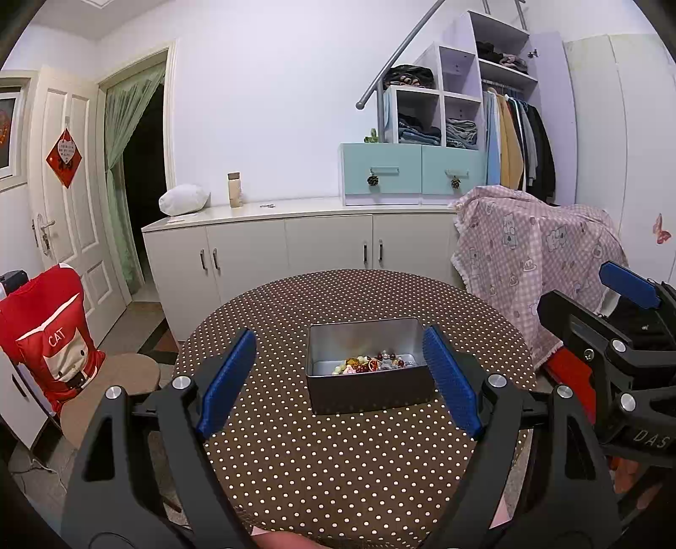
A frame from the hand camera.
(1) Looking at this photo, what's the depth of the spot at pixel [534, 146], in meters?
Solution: 0.996 m.
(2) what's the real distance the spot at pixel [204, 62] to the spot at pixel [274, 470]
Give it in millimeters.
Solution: 1917 mm.
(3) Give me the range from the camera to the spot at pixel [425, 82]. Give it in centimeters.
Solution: 100.0 cm.
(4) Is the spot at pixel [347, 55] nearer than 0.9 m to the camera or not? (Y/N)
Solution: N.
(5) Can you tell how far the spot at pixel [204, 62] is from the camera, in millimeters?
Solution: 1126 mm.
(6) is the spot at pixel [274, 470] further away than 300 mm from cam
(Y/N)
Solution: N.
